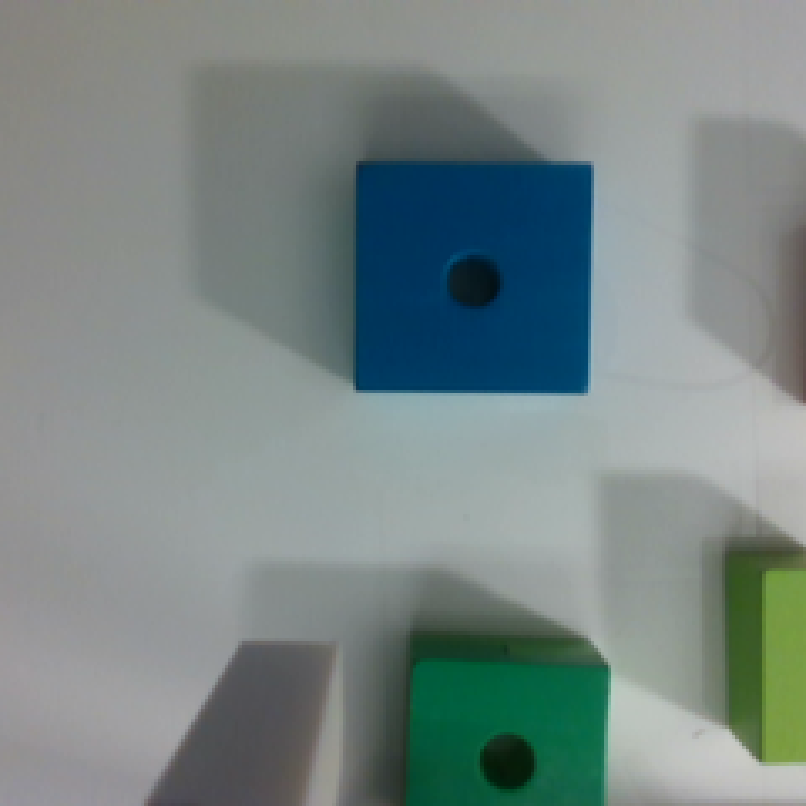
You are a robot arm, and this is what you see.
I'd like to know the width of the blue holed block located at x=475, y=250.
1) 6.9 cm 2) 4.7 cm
1
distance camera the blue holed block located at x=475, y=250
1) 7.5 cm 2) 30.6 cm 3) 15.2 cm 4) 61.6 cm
2
